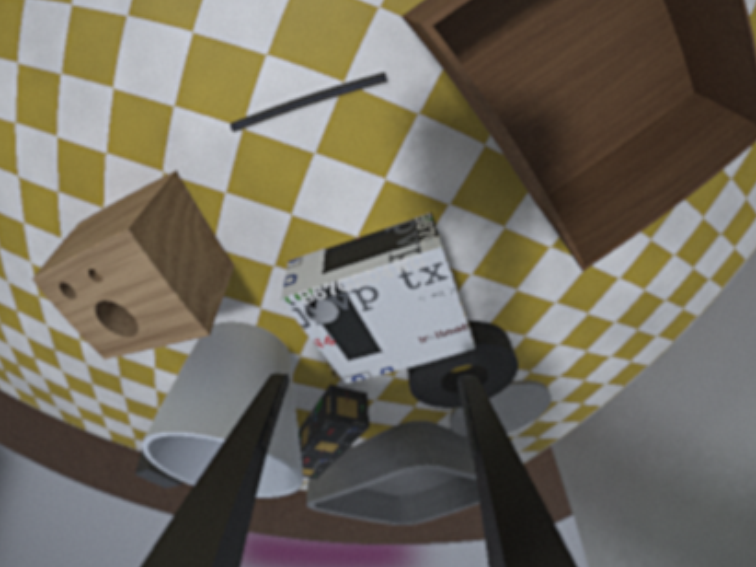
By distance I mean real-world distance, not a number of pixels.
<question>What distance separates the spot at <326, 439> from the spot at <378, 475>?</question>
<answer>6.8 cm.</answer>
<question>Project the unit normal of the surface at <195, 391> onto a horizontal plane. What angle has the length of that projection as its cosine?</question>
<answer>10°.</answer>
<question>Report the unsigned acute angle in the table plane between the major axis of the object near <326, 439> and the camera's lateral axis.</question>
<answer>64°.</answer>
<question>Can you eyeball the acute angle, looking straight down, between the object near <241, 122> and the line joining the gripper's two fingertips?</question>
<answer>14°.</answer>
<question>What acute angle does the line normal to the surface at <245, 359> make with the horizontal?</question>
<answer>9°.</answer>
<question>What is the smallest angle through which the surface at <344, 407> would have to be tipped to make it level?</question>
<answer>90°.</answer>
